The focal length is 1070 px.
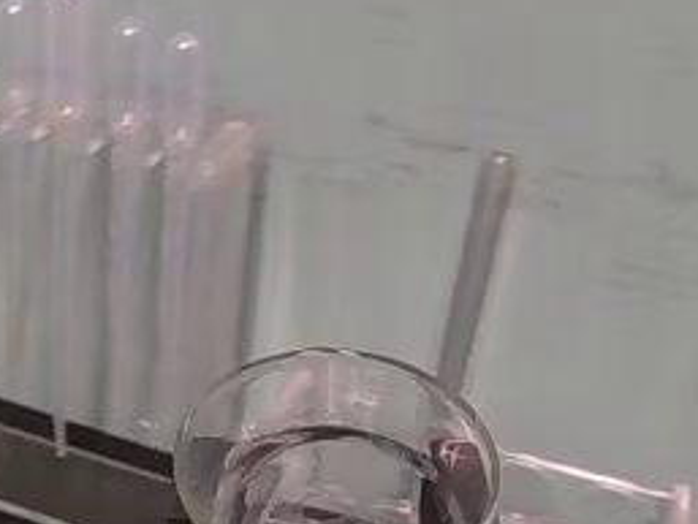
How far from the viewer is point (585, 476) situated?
435 mm

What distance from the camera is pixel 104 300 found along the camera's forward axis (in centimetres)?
47.7

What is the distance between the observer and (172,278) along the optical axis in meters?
0.458

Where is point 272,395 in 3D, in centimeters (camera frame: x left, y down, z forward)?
(1.2, 2.0, 16.7)

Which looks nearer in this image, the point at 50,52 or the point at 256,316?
the point at 50,52

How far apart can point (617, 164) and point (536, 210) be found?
1.38 inches

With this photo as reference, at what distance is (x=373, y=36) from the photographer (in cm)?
39.4

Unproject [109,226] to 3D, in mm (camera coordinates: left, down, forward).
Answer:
(103, -15, 455)

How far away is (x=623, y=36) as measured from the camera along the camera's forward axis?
1.206ft

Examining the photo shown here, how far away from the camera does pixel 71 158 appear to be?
0.442 metres

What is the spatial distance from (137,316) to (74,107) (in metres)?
0.122

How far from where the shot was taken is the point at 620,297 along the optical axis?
1.347 ft

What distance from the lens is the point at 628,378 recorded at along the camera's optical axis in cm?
42.4

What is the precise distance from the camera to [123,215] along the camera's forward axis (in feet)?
1.475

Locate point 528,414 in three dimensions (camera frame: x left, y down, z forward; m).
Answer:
(-0.071, 0.060, 0.444)

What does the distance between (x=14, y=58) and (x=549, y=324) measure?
227 mm

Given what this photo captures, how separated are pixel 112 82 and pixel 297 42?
73 mm

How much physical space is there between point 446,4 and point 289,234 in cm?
11.8

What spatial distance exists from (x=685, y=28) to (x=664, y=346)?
12.2cm
